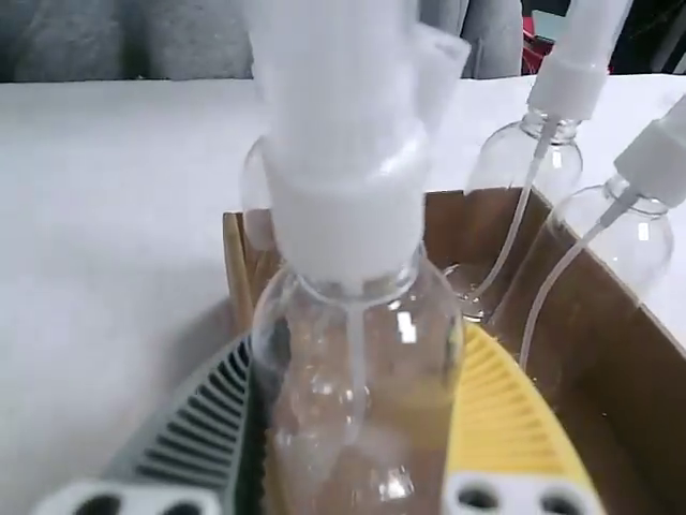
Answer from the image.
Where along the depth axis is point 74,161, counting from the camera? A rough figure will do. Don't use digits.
thirty-three centimetres

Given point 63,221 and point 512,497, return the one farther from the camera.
point 63,221

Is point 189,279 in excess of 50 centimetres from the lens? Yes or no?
no

